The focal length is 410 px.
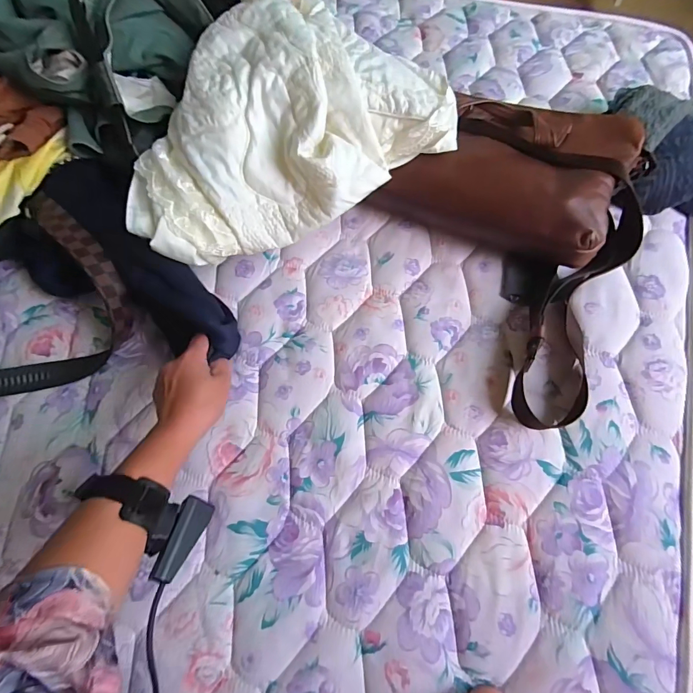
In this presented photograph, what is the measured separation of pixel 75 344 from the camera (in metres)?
0.544

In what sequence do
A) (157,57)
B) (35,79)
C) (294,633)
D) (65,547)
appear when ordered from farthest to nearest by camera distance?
(157,57) > (35,79) > (294,633) > (65,547)

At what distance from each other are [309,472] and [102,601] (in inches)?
9.06

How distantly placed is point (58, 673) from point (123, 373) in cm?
34.9

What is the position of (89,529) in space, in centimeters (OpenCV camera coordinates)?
(-19.1, 13.6, 31.3)

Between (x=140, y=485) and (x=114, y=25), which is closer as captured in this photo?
(x=140, y=485)

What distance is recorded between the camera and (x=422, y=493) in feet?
1.498

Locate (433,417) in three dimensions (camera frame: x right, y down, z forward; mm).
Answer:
(104, 83, 489)

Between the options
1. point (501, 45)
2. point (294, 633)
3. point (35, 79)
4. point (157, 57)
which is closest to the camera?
point (294, 633)

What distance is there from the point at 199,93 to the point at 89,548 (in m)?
0.471

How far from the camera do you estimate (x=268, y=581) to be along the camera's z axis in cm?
43.4

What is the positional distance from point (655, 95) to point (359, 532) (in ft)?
2.319

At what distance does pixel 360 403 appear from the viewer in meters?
0.498

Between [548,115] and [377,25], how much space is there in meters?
0.412

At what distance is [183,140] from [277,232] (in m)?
0.151

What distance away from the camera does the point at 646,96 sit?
0.564 metres

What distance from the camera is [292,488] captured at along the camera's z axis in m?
0.470

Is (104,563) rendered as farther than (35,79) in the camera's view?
No

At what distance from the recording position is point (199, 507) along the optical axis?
1.248 ft

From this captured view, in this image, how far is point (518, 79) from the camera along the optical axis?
0.692 metres

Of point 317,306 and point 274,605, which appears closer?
point 274,605

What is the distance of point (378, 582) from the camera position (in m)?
0.430

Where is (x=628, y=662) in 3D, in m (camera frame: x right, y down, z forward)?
(0.269, 0.300, 0.394)
